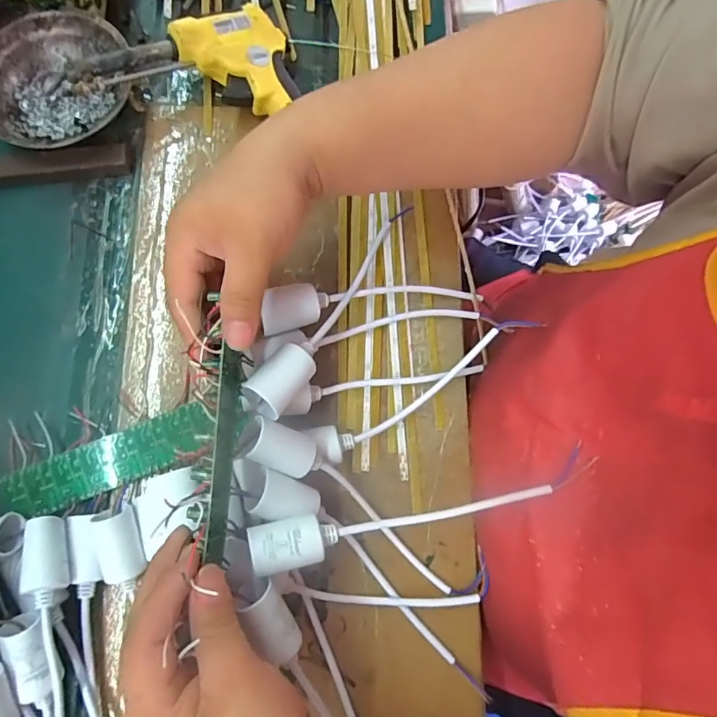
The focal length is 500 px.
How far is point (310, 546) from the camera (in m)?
0.283
